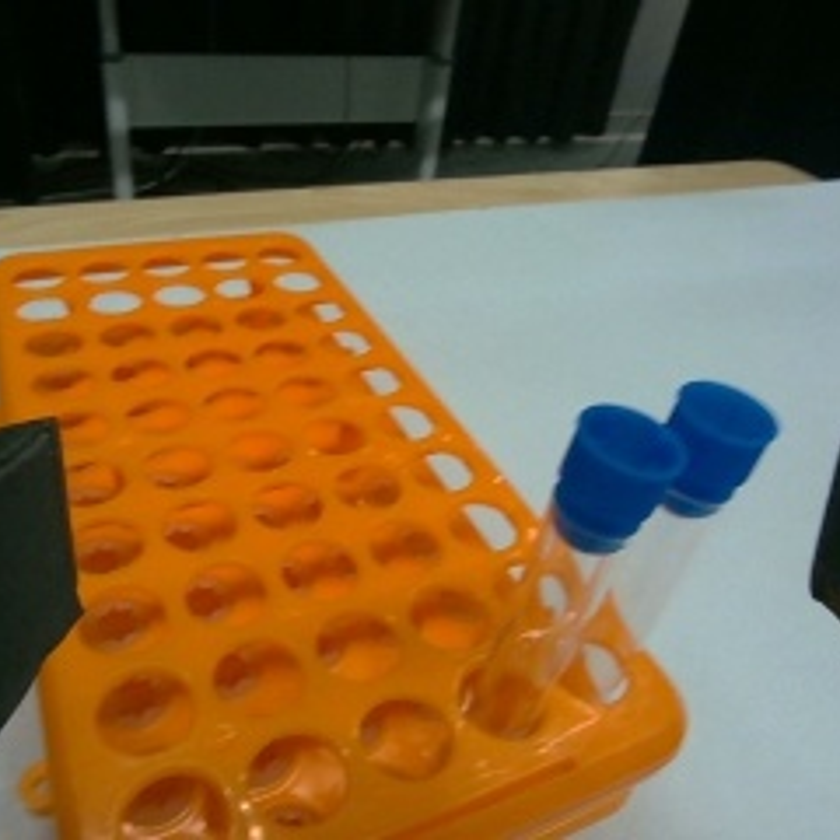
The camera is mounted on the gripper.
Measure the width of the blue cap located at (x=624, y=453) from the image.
15 millimetres
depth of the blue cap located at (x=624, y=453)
111 millimetres
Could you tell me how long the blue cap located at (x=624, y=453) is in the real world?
22 millimetres
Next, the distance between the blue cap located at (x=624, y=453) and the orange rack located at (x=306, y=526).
97 millimetres
